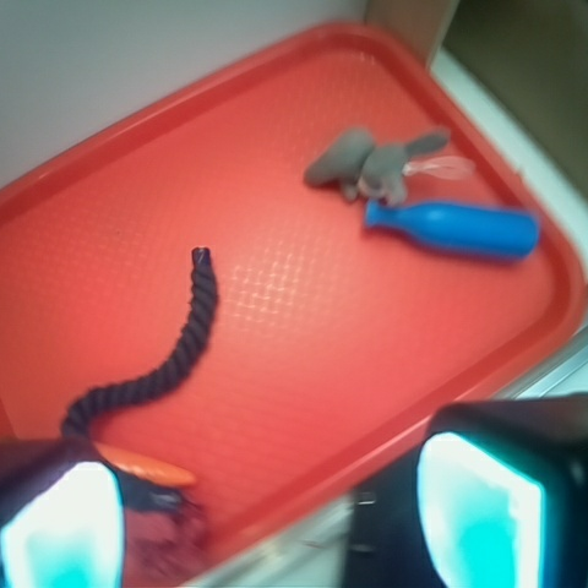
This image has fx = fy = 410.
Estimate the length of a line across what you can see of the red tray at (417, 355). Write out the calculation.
Actual size ≈ 29.8 cm
Edge pixels: (138, 112), (358, 479)
Size in the image = √((358 - 138)² + (479 - 112)²) = 428 px
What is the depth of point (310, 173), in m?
0.28
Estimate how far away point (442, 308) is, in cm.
26.5
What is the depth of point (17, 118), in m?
0.27
